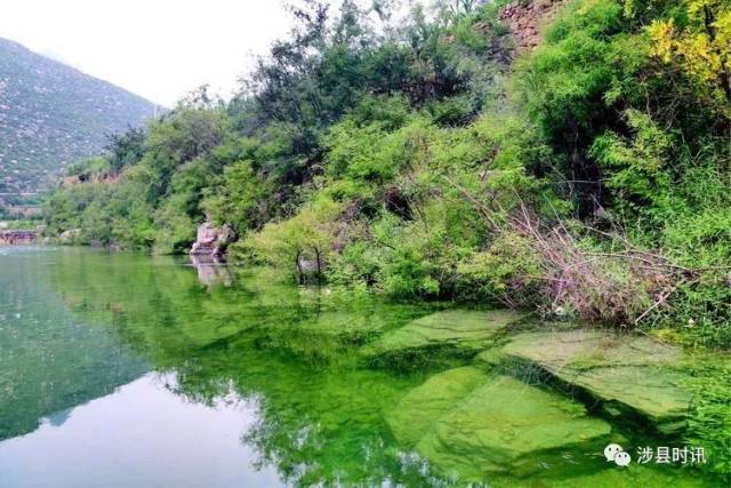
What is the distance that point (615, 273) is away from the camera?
8.25m

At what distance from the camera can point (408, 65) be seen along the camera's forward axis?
26094 mm

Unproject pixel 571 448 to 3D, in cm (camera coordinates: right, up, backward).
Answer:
(182, -180, -504)

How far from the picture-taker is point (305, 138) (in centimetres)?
2539

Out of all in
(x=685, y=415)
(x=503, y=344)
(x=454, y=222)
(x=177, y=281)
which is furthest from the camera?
(x=177, y=281)

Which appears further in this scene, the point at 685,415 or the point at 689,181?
the point at 689,181

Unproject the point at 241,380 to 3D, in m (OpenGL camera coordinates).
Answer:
(-1.67, -1.83, -7.69)

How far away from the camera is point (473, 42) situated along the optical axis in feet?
92.5

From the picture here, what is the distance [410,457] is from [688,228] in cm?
591

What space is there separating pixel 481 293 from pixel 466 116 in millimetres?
12195

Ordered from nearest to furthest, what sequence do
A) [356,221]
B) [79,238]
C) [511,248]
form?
[511,248] < [356,221] < [79,238]

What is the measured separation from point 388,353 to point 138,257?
1179 inches

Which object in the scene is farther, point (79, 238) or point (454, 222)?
point (79, 238)

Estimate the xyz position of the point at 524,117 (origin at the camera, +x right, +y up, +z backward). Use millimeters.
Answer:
(3579, 2847, -12836)

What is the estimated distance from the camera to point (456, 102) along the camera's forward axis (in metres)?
23.4

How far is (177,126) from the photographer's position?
39.3 metres

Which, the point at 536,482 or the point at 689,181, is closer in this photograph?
the point at 536,482

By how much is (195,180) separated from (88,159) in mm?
53997

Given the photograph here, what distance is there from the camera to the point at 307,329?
10.6 metres

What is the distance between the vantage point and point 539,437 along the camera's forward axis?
523cm

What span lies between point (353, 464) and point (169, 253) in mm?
35106

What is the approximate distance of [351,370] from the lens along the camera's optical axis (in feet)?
25.8

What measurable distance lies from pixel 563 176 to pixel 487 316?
3.46 metres
